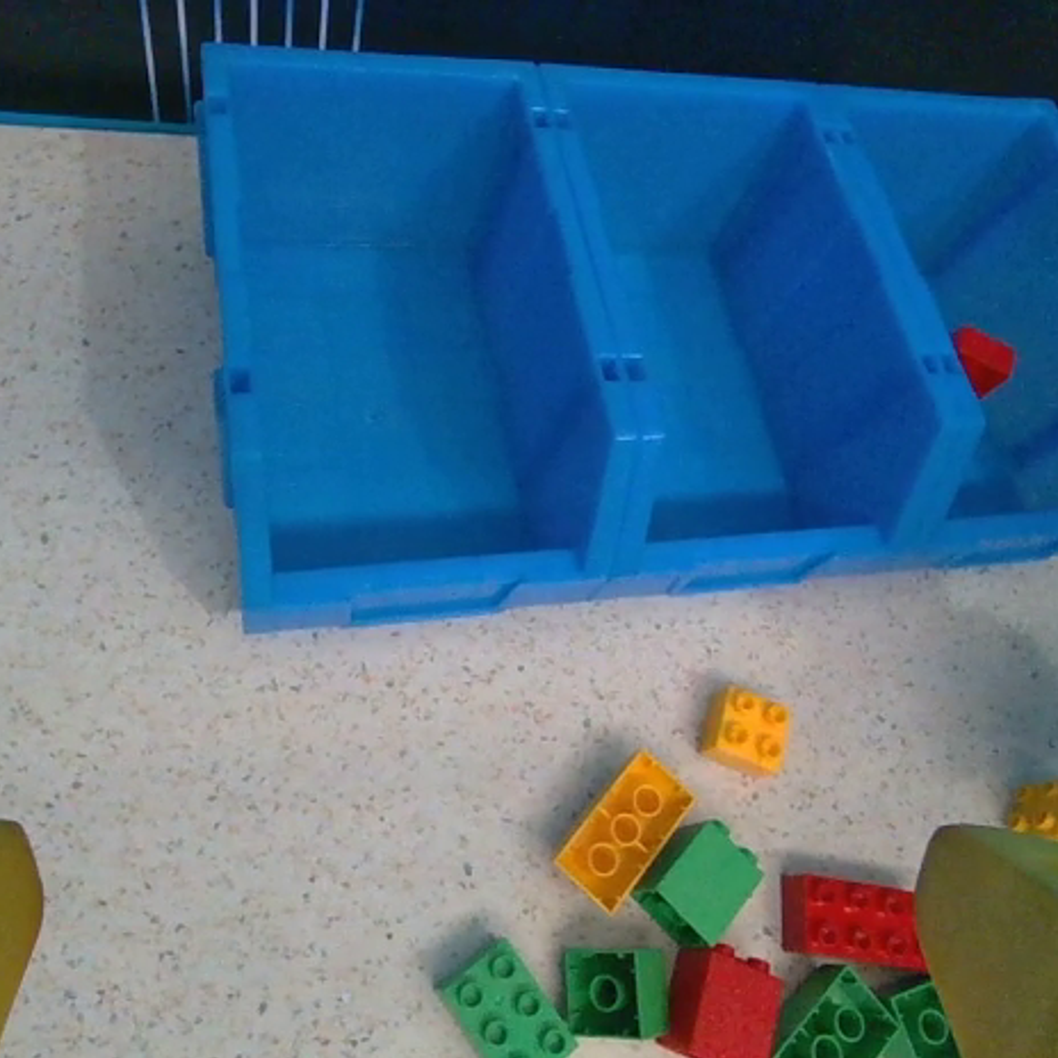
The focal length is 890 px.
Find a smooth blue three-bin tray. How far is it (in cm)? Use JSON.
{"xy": [580, 331], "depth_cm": 36.1}
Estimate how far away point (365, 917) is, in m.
0.356
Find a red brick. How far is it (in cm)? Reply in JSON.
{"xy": [721, 993], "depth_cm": 34.3}
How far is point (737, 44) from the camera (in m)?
0.522
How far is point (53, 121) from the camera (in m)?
0.481
